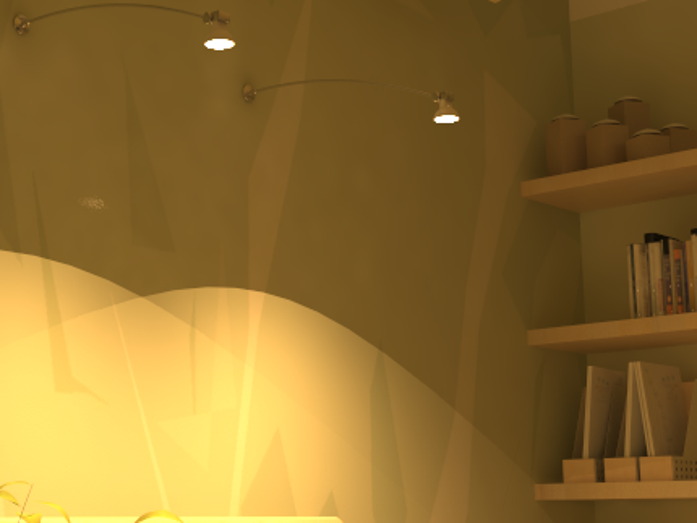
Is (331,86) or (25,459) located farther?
(331,86)

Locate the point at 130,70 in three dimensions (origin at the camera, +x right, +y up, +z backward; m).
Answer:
(-0.43, 0.38, -2.82)

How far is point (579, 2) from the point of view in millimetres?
4225

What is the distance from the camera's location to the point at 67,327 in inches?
103

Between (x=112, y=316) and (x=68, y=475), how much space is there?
1.04 ft

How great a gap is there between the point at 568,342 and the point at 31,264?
5.51 feet

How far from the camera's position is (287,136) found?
3174 millimetres

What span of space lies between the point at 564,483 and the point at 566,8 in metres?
1.39

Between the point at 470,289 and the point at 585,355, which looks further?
the point at 585,355

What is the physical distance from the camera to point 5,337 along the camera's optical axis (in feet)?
8.18

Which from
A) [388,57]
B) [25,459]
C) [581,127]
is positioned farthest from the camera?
[581,127]

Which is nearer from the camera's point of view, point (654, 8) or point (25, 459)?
point (25, 459)

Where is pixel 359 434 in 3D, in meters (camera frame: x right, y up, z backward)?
(0.02, -0.39, -3.24)

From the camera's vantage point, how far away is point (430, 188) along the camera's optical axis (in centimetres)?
358

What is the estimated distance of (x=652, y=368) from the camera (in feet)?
12.2

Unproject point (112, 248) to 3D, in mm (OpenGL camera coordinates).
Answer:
(-451, 25, -2721)

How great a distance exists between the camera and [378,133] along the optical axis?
3.44m

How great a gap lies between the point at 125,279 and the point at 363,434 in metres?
0.78

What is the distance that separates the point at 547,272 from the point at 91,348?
5.44 ft

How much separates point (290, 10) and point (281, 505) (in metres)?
1.10

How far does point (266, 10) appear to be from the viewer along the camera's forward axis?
317 centimetres

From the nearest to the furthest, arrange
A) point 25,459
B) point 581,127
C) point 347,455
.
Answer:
point 25,459 → point 347,455 → point 581,127

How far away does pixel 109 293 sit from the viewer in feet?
8.86
